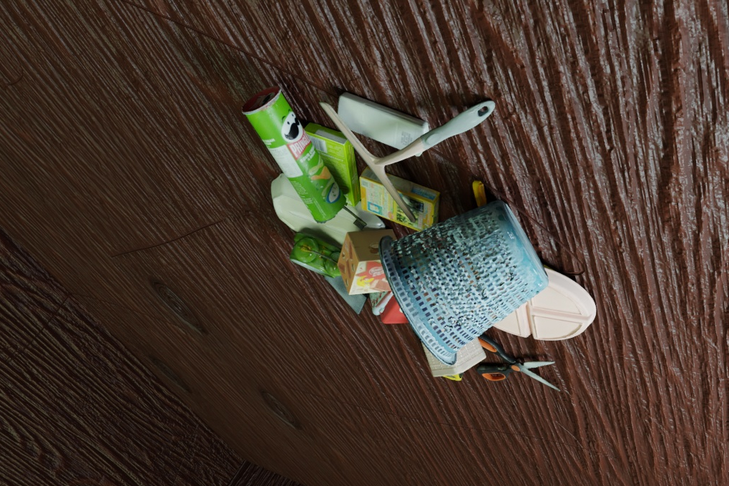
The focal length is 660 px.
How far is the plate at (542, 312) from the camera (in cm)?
114.2
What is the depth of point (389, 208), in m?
1.109
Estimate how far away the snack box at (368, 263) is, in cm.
121.9
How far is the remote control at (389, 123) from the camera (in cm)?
100.5
